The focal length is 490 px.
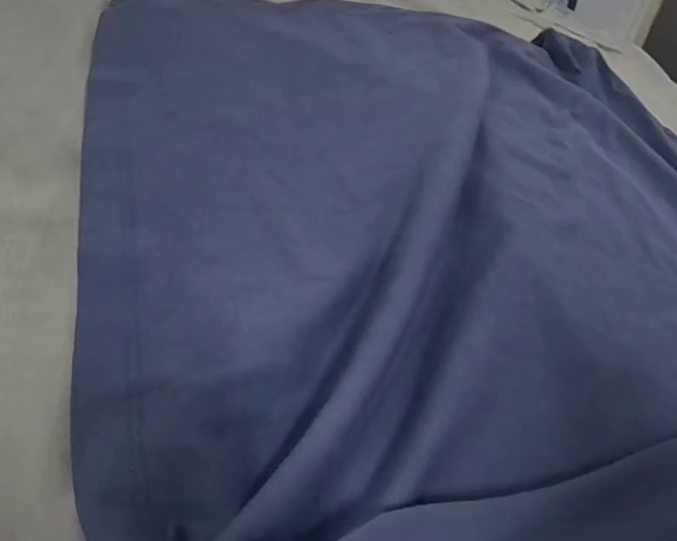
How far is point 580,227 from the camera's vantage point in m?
0.26

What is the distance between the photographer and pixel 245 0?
1.234ft

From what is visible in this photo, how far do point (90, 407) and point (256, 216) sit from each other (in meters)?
0.09

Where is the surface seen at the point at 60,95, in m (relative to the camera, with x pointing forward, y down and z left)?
(0.225, -0.102, 0.135)

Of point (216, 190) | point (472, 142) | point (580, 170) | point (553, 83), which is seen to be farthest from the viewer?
point (553, 83)

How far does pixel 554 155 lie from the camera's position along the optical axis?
312 millimetres

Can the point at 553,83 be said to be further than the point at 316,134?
Yes

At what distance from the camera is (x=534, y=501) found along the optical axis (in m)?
0.14

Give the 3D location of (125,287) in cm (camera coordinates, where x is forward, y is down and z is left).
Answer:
(14.3, 0.3, 6.5)

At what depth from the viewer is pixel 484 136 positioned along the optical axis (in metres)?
0.28

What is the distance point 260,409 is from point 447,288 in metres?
0.09

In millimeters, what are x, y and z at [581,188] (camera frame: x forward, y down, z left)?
(292, -58, -152)

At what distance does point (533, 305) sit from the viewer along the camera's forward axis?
19.3cm

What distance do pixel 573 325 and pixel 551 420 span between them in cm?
4.8

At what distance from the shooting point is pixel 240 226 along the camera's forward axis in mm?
172

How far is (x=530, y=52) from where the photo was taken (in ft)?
1.50

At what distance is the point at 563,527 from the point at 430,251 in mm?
106

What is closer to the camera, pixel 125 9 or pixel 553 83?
pixel 125 9

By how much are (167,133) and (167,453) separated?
5.93 inches

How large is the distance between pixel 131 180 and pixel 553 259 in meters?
0.18

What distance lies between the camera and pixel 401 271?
0.17 metres

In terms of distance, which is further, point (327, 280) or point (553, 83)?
point (553, 83)

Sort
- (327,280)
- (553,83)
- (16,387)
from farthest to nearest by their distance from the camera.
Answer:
(553,83)
(327,280)
(16,387)
